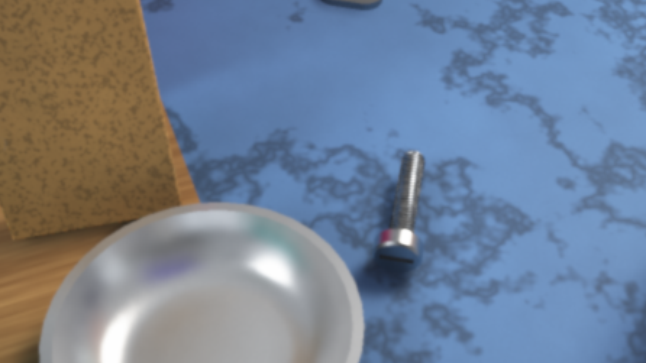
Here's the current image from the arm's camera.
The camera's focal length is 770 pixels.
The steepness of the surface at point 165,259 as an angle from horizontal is 43 degrees.
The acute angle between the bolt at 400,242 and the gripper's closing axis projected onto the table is 84 degrees.
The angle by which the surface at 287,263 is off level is 45 degrees.
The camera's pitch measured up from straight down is 41 degrees.
